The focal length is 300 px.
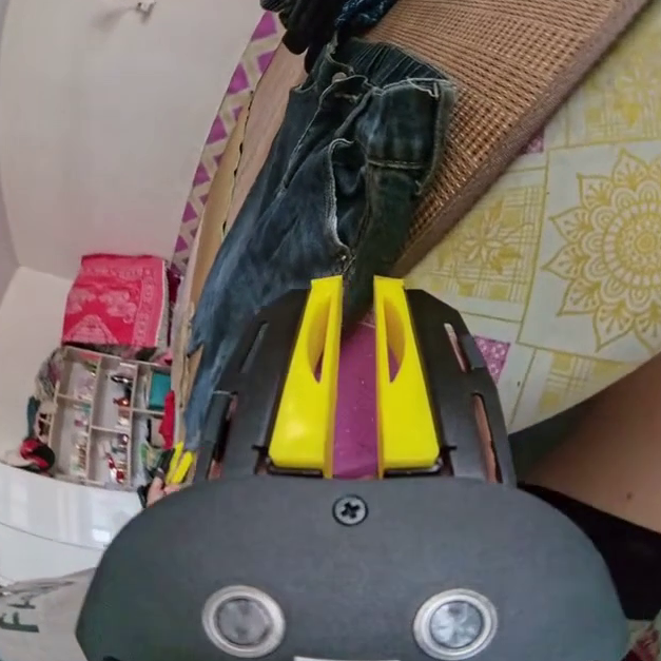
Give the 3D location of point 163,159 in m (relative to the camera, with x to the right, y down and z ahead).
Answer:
(-2.067, -1.945, 2.917)

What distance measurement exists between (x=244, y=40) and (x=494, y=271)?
3.322 m

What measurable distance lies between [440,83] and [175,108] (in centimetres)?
355.6

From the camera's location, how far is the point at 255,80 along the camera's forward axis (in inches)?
90.52

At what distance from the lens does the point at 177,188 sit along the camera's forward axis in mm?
3291

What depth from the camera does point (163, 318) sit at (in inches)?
159.58

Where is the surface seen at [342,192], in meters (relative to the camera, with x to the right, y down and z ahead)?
(0.015, -0.201, 0.408)

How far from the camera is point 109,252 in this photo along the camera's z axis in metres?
3.997

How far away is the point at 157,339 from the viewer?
394.1 centimetres

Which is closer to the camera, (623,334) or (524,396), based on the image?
(623,334)

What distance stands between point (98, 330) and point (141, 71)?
3356 mm

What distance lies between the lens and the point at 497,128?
0.212m

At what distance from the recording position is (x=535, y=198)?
19.2cm

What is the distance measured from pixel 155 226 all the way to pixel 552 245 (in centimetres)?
467.5

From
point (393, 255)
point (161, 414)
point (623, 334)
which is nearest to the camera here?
point (623, 334)

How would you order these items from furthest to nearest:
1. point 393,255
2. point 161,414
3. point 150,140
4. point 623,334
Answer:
1. point 161,414
2. point 150,140
3. point 393,255
4. point 623,334

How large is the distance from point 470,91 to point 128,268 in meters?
5.090

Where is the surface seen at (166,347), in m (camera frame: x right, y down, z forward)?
(-2.380, 0.304, 4.036)

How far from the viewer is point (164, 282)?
13.739 feet

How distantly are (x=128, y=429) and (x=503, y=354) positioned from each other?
4.859m

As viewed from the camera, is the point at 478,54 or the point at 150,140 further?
the point at 150,140

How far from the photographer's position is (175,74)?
2.092m

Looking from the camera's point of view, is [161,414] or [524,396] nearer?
[524,396]
